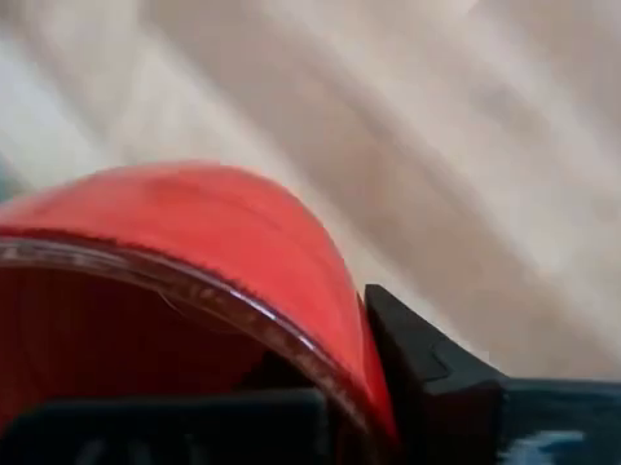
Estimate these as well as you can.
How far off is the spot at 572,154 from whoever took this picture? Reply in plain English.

In this image, the depth of the spot at 572,154 is roughly 16.8 centimeters.

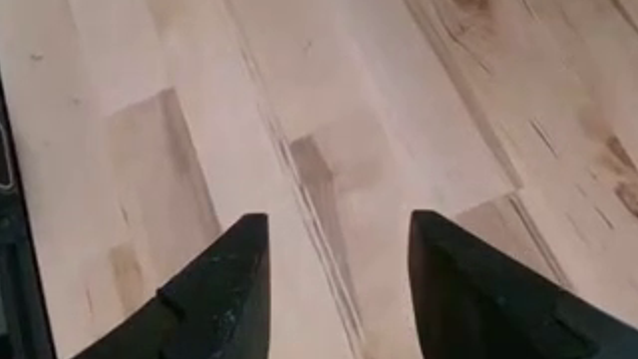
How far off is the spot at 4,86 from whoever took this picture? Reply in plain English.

In this image, the depth of the spot at 4,86 is roughly 35.6 centimeters.

